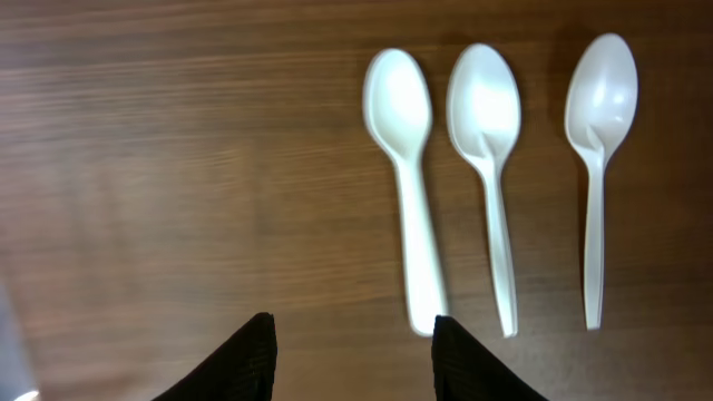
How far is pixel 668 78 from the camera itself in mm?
199

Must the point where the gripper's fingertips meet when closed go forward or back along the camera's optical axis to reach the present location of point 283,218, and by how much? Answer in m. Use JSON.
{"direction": "forward", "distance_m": 0.111}

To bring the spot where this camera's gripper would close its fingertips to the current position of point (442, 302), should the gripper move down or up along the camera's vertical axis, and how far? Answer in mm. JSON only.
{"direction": "down", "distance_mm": 27}

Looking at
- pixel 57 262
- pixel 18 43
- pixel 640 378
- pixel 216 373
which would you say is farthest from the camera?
pixel 640 378

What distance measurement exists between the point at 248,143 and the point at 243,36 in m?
0.056

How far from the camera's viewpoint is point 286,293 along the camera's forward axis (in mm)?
213

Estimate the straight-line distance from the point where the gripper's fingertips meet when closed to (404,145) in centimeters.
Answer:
11.9

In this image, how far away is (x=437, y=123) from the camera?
19.9 cm

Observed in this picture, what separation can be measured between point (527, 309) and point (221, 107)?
0.702 feet

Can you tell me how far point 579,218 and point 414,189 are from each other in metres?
0.101

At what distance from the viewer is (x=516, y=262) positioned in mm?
214

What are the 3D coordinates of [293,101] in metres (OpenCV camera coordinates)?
(-0.032, -0.053, 0.195)

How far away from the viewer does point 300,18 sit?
188 millimetres

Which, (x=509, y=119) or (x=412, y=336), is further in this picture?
(x=412, y=336)

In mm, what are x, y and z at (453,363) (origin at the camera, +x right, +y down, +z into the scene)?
(21, 34, 75)

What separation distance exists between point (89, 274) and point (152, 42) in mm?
136

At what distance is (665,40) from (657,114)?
3.9 cm

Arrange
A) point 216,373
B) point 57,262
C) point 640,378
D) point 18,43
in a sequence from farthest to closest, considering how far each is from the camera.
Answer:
1. point 640,378
2. point 57,262
3. point 18,43
4. point 216,373

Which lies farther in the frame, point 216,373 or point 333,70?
point 333,70

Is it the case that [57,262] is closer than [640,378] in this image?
Yes

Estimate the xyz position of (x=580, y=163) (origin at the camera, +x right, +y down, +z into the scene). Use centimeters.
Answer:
(13.1, -2.1, 20.5)

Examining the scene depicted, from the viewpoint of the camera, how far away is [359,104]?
0.644 ft

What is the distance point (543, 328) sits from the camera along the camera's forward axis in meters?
0.222

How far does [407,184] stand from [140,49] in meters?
0.158

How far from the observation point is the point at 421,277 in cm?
21.0

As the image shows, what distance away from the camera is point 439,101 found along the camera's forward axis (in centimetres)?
19.7

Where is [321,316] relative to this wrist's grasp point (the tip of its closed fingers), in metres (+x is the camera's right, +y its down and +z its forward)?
(-0.019, 0.036, 0.121)
